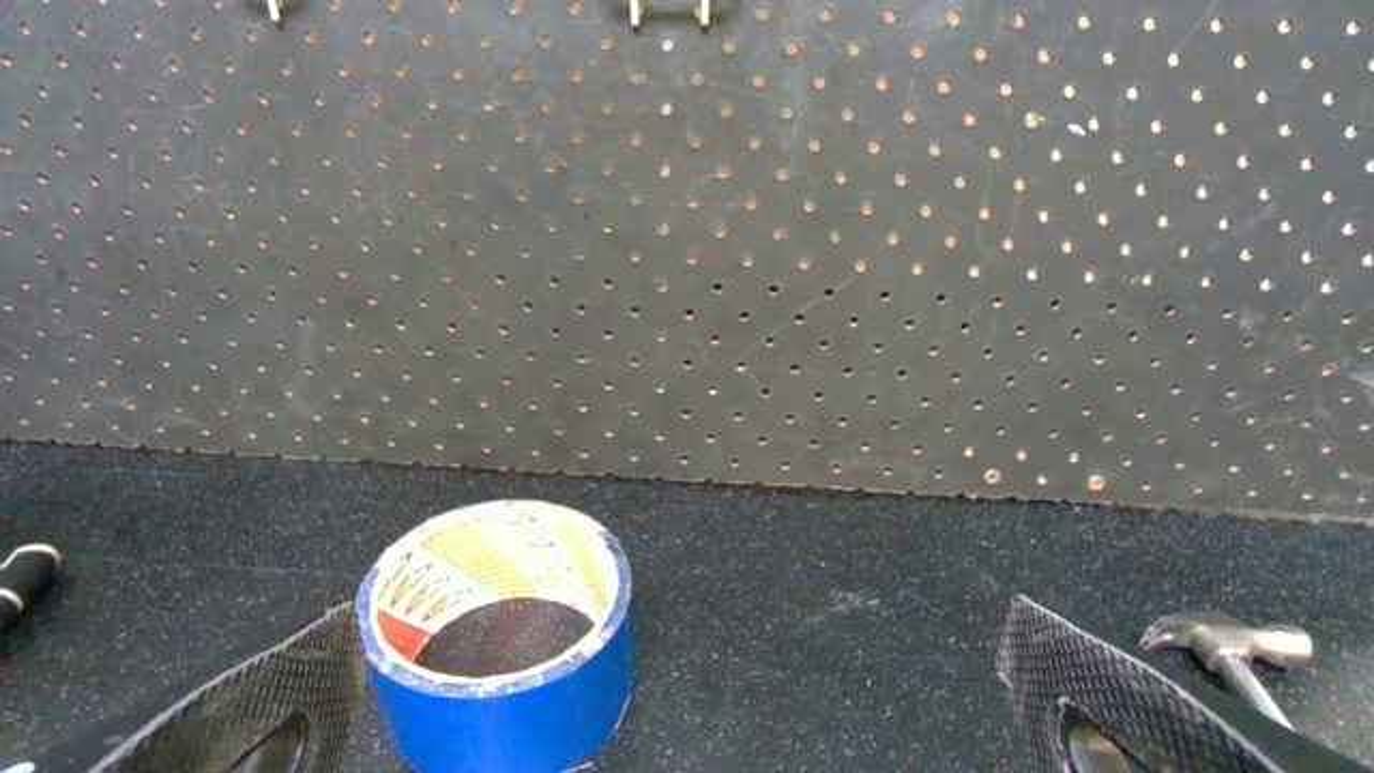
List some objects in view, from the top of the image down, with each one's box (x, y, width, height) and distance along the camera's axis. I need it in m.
1. blue tape roll: [356, 500, 277, 273]; 0.215 m
2. metal hammer: [1140, 612, 174, 116]; 0.266 m

